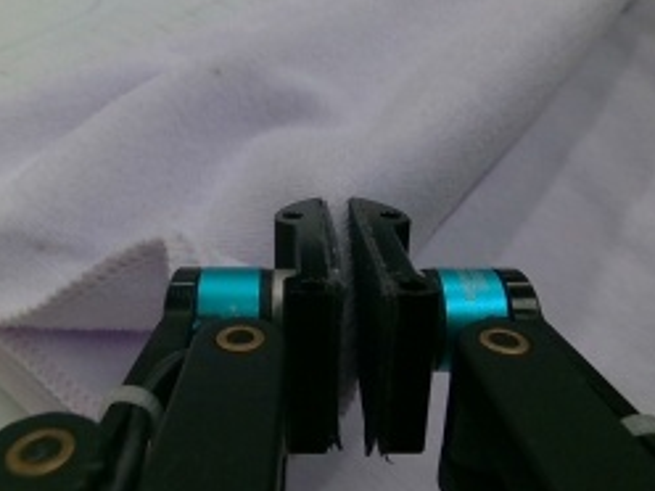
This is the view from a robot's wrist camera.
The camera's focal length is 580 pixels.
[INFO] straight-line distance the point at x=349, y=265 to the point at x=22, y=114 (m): 0.14
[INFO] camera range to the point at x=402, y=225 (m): 0.10
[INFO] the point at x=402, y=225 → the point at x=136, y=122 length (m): 0.10
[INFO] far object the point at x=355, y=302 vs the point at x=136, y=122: point at x=136, y=122
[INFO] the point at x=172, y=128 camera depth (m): 0.17
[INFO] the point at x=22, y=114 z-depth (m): 0.19
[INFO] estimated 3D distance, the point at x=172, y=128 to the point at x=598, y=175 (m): 0.16
